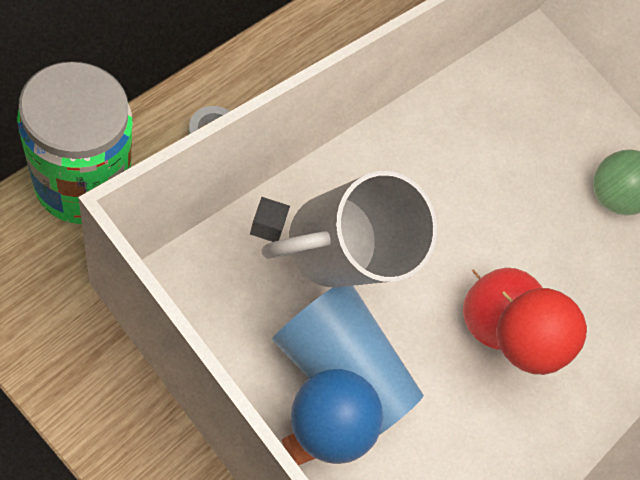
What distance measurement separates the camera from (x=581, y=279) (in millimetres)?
719

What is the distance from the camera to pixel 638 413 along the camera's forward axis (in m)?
0.68

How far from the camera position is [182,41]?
4.237 feet

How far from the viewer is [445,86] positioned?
76.7 cm

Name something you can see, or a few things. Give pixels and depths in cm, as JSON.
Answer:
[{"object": "cup", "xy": [351, 348], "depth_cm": 55.4}, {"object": "mug", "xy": [370, 228], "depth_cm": 57.7}]

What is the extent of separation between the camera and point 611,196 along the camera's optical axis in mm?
719

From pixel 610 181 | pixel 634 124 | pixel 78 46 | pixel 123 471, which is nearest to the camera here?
pixel 123 471

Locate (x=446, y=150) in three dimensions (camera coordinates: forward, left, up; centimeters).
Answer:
(73.7, -12.8, 9.1)

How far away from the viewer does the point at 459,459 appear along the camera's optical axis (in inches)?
24.42

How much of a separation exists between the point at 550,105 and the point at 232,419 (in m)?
0.53

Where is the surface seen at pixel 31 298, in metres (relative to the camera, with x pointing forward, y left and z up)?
(0.585, 0.233, -0.047)

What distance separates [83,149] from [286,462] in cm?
25.5

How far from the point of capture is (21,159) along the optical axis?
1.20 meters

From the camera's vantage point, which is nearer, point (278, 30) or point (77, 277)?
point (77, 277)

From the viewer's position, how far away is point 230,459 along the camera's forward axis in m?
0.54

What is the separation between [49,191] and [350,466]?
1.069ft

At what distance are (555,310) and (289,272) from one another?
22.9 centimetres

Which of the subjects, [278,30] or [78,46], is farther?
[78,46]
